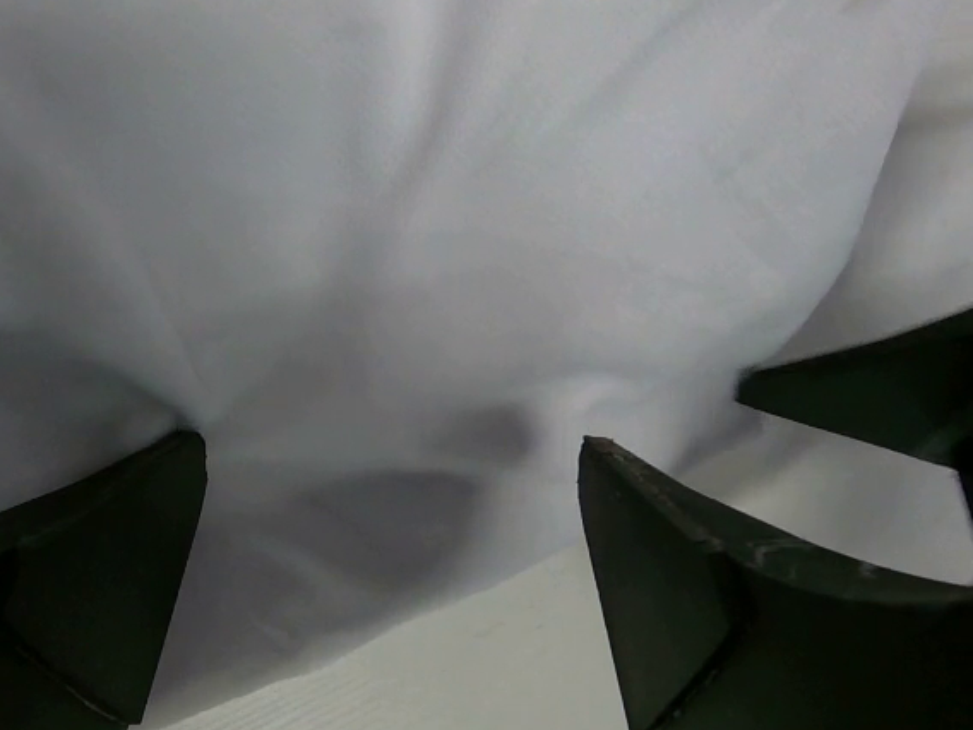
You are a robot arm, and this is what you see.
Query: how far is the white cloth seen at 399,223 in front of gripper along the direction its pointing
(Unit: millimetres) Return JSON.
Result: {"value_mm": 45}
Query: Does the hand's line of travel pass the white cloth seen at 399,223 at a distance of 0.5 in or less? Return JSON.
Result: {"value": false}
